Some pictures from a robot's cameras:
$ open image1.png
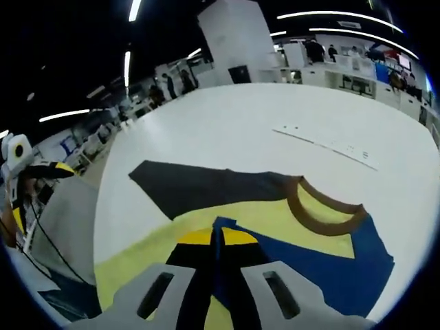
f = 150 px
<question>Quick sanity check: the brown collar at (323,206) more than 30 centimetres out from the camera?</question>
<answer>Nope</answer>
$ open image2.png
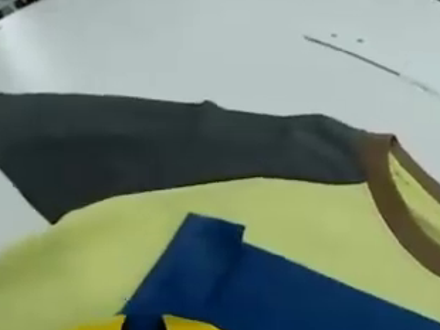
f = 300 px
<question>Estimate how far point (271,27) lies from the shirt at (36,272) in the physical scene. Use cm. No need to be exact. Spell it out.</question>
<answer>Thirty-eight centimetres</answer>
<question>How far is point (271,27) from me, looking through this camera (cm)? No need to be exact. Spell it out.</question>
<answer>Thirty-seven centimetres</answer>
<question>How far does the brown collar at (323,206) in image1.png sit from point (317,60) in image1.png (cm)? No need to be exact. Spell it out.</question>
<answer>Four hundred thirty-eight centimetres</answer>
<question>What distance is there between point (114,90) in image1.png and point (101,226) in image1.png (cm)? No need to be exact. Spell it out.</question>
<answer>Six hundred thirty-three centimetres</answer>
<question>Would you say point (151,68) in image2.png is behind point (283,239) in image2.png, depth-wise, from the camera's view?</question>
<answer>Yep</answer>
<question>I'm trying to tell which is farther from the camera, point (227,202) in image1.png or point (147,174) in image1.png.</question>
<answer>Point (147,174) in image1.png</answer>
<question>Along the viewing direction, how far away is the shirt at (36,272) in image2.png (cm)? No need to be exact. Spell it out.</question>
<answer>Fourteen centimetres</answer>
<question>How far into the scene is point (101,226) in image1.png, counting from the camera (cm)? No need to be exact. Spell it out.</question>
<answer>Twenty-seven centimetres</answer>
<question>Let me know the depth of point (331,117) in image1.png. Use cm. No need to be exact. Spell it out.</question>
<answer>Thirty-four centimetres</answer>
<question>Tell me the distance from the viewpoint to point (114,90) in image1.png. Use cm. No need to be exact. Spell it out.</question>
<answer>Four hundred twenty centimetres</answer>
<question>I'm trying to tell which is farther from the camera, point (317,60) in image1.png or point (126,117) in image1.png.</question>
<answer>Point (126,117) in image1.png</answer>
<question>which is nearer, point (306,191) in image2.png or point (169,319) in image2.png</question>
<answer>Point (169,319) in image2.png</answer>
